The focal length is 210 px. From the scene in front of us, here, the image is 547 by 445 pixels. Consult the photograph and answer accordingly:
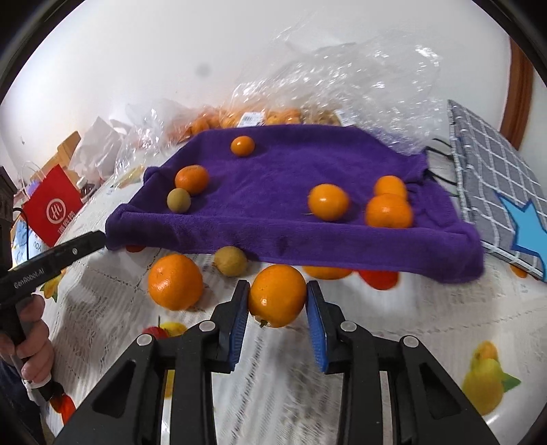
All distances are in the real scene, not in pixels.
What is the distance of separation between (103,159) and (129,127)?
0.181 meters

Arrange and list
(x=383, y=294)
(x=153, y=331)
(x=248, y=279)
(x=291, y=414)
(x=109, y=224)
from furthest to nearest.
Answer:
(x=109, y=224), (x=248, y=279), (x=383, y=294), (x=153, y=331), (x=291, y=414)

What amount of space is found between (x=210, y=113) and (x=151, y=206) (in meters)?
0.306

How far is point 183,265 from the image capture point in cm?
13.4

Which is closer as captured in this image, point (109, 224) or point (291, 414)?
point (291, 414)

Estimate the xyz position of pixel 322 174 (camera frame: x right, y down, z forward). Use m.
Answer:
(0.054, -0.070, 0.239)

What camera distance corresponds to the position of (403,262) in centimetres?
14.1

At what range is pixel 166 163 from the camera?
0.818 feet

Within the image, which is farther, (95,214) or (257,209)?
(95,214)

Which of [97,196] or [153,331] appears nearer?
[153,331]

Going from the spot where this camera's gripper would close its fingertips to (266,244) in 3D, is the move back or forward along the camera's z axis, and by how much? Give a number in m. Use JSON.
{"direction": "forward", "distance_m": 0.027}

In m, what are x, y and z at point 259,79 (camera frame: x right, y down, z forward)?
(-0.037, -0.321, 0.356)

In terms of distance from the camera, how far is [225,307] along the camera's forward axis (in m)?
0.092

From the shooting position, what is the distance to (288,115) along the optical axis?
1.133 ft

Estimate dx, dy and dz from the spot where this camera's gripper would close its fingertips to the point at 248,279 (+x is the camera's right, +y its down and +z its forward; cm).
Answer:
(-2.4, 0.0, 3.3)

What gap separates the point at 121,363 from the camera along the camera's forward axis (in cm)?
4.8

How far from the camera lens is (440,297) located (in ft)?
0.410

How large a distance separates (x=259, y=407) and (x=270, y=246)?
0.114 m

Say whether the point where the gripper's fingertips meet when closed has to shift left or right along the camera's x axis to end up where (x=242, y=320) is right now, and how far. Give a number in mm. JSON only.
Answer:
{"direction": "left", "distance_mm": 17}

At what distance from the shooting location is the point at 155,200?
22.0 cm

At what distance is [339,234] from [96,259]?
0.274 metres

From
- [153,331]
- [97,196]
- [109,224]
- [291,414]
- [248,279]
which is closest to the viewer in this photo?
[291,414]

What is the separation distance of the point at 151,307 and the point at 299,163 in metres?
0.234

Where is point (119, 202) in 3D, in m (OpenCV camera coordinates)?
(-0.256, -0.049, 0.269)

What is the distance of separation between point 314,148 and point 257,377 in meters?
0.284

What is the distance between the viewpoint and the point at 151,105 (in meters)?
0.284

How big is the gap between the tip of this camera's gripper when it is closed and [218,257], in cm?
5.4
